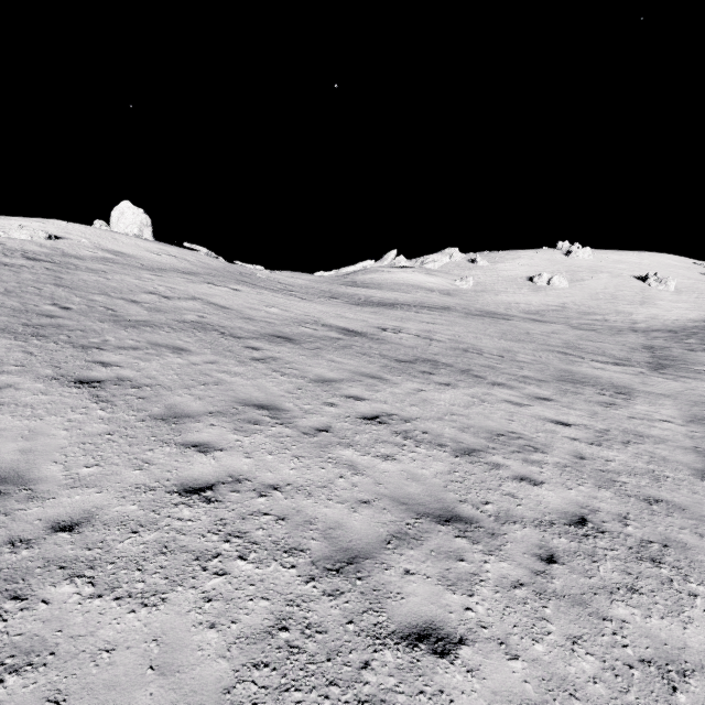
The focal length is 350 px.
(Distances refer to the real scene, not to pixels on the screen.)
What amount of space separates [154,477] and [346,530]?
2721 millimetres

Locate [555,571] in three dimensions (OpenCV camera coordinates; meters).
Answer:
(2.61, 2.81, 4.53)

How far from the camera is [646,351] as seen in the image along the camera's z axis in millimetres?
27047

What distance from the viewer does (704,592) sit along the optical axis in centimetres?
462

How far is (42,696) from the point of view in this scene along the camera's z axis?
249 centimetres

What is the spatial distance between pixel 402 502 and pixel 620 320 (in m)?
67.5

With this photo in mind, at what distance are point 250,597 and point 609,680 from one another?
3.48 metres

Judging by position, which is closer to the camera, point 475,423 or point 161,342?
point 475,423

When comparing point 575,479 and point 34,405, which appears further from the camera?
point 575,479

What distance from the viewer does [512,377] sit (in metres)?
13.6

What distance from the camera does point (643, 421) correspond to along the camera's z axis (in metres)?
11.2

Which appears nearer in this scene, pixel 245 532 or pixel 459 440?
pixel 245 532

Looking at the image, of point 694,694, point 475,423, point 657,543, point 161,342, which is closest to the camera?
point 694,694

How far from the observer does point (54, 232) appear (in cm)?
2623

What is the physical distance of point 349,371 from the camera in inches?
427

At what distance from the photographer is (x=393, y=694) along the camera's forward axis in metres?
2.88

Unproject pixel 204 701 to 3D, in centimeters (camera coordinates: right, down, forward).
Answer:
(-111, 260, 263)

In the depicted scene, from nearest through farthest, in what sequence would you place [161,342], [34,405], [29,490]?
[29,490] < [34,405] < [161,342]

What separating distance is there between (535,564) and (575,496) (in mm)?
2447

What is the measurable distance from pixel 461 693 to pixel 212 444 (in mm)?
4556

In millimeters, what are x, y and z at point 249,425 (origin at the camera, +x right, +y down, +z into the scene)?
(-1955, 1391, 6691)

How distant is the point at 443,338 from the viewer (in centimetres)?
1853

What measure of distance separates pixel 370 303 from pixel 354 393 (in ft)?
67.9
